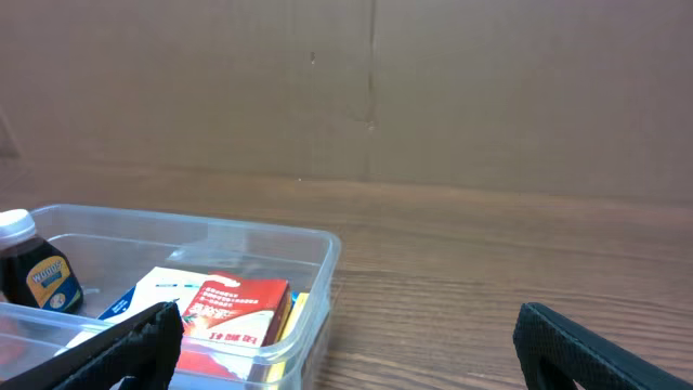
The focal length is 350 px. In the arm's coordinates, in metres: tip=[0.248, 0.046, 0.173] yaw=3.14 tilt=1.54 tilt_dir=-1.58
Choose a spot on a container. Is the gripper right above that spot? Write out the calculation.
Container: pixel (114, 242)
Where the gripper would land: below the picture
Error right in the picture ≈ -0.240 m
Error up in the picture ≈ 0.232 m
Picture right, in the arm's axes = (cos(yaw), sin(yaw)) = (cos(3.14), sin(3.14)) = (-1.000, 0.002)
Picture up, in the arm's axes = (-sin(yaw), cos(yaw)) = (-0.002, -1.000)
Move = error right * picture right + error up * picture up = -0.240 * (-1.000, 0.002) + 0.232 * (-0.002, -1.000) = (0.240, -0.232) m
New position = tip + move = (0.248, 0.046) + (0.240, -0.232) = (0.488, -0.186) m
Distance to move = sqrt(0.240^2 + (-0.232)^2) = 0.334 m
Lined up (within 0.02 m)? 0.334 >= 0.02, so no
